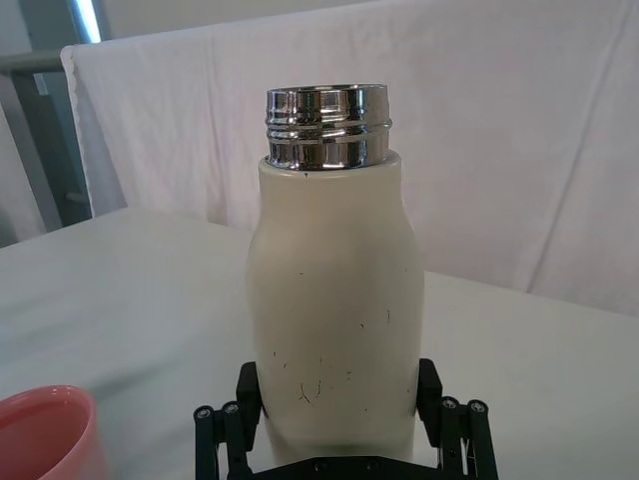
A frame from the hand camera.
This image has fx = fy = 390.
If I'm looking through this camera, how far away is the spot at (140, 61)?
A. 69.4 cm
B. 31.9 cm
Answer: A
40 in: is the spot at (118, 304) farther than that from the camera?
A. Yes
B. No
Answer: B
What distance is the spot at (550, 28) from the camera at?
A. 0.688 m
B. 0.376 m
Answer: B
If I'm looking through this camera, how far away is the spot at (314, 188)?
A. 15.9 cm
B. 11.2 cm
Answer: B
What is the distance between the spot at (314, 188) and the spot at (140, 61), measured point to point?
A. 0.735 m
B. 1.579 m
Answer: A
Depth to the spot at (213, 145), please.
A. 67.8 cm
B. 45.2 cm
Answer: A
